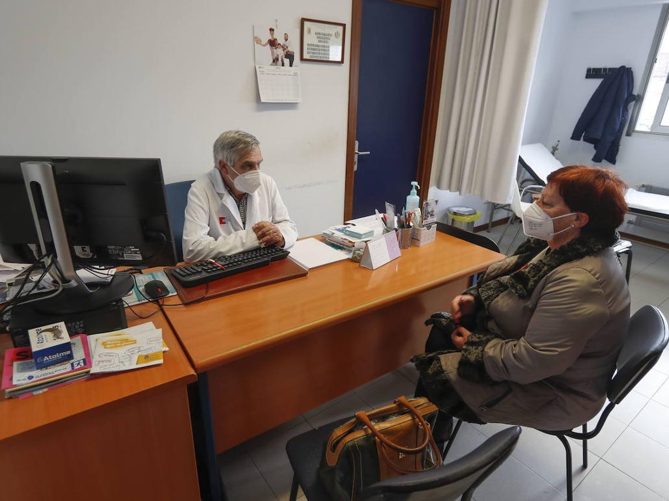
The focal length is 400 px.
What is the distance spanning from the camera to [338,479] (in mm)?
1031

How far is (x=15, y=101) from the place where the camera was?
6.22 feet

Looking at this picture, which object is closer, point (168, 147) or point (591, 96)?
point (168, 147)

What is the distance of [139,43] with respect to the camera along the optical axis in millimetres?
2115

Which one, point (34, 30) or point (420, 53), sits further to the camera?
point (420, 53)

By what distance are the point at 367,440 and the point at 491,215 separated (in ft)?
13.1

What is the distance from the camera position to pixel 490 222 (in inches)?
182

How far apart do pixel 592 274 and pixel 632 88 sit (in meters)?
3.96

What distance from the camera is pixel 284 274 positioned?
5.15 ft

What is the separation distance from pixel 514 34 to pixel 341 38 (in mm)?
1300

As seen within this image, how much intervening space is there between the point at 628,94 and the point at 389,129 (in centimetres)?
257

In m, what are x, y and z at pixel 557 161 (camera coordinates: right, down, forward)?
(2.44, -0.98, 4.41)

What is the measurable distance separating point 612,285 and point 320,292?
3.00 ft

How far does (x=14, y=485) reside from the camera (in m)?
0.90

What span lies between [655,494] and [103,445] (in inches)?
77.9

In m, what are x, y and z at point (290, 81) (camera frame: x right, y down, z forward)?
(-0.29, -1.11, 2.64)

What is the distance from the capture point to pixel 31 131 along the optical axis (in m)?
1.96

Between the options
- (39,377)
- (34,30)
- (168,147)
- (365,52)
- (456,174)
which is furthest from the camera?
(456,174)

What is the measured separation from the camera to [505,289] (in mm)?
1436

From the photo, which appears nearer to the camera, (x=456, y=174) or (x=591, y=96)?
(x=456, y=174)

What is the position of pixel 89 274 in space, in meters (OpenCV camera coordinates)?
(-0.84, 0.08, 1.38)

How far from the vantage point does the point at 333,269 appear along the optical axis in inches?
66.3

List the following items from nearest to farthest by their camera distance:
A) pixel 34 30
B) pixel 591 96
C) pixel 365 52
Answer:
pixel 34 30, pixel 365 52, pixel 591 96
